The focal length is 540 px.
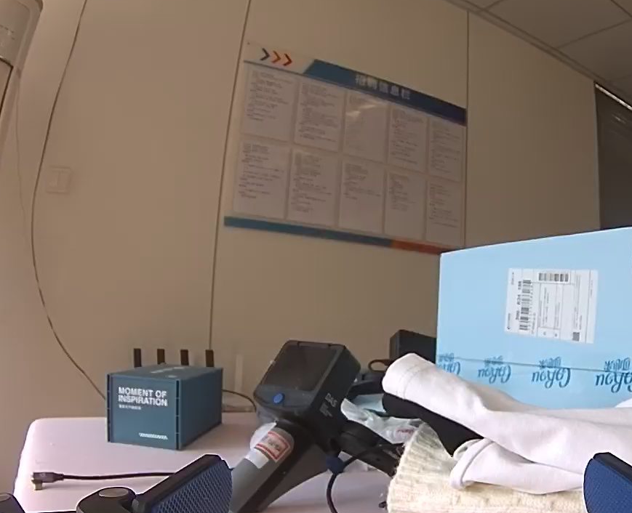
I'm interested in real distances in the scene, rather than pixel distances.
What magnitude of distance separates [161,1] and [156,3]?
1.10 inches

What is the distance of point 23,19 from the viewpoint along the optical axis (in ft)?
4.353

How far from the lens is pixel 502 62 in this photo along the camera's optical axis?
112.37 inches

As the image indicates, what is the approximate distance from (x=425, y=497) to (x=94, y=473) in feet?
1.354

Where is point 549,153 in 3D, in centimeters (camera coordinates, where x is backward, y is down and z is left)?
(-296.0, -63.8, -134.4)

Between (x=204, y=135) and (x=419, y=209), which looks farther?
(x=419, y=209)

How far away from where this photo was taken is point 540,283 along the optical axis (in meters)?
0.559

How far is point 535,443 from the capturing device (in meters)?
0.254

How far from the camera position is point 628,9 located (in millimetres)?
2402

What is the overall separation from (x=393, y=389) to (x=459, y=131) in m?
2.544

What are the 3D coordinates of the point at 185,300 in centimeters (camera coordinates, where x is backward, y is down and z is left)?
(-196.6, 15.2, 48.5)

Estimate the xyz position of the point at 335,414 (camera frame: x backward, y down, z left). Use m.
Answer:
(-0.485, 0.144, -0.016)

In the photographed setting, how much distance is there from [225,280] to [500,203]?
4.969 ft

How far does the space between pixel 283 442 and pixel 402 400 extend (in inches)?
8.01

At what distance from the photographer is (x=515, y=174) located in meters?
2.813

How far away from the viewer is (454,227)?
8.485ft

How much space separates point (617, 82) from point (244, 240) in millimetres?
2847

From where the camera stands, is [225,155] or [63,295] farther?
[225,155]

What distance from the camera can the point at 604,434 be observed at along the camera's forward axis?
238mm

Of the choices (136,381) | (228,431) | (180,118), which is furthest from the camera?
(180,118)

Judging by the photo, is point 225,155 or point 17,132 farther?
point 225,155

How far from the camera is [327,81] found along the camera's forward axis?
2346mm

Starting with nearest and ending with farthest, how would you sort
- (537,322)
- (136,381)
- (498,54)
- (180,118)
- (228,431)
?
(537,322), (136,381), (228,431), (180,118), (498,54)
